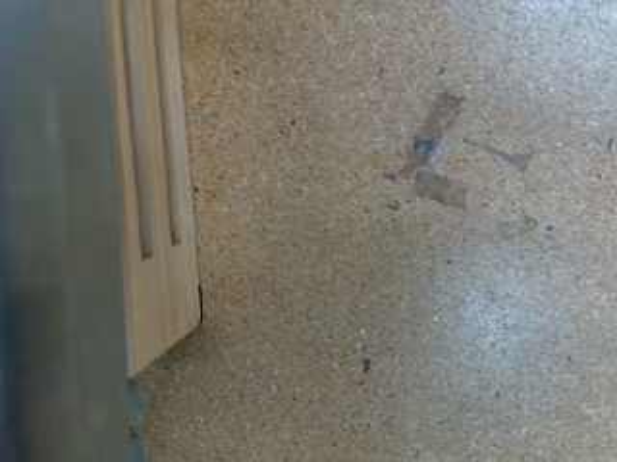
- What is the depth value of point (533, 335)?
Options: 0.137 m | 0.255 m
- 0.255 m
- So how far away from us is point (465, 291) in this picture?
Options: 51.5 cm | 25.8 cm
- 25.8 cm
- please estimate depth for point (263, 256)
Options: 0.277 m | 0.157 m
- 0.277 m
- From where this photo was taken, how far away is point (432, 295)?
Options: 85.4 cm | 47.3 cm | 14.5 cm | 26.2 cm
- 26.2 cm
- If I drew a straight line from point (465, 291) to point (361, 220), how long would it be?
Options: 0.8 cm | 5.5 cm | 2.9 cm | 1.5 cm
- 5.5 cm
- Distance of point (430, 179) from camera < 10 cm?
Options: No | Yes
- No
